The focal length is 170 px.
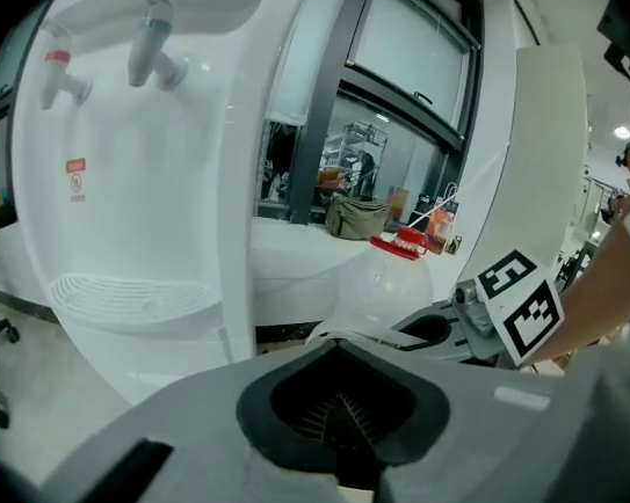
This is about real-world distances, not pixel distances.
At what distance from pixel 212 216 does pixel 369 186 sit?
105.1cm

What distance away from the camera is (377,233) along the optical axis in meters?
0.708

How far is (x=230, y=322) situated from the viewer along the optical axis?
176mm

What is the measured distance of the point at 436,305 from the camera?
18.8 centimetres

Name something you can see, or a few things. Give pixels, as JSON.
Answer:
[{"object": "white water dispenser", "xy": [139, 194]}]

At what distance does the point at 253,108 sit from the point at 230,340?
8.95 inches

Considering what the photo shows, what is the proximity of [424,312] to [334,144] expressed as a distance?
0.898 meters

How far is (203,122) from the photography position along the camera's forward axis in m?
0.111

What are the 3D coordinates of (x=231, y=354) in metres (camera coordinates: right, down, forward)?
(-0.109, 0.129, 0.195)

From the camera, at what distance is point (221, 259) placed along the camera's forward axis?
14.6 centimetres

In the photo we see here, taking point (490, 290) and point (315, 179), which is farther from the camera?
point (315, 179)

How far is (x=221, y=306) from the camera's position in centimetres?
16.4

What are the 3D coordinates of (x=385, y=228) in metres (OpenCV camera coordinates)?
(0.398, -0.131, 0.934)

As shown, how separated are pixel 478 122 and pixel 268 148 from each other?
1.264 metres

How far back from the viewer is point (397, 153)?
0.938 meters

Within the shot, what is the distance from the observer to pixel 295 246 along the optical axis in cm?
52.4

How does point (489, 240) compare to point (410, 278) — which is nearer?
point (410, 278)

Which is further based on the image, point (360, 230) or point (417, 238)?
point (360, 230)
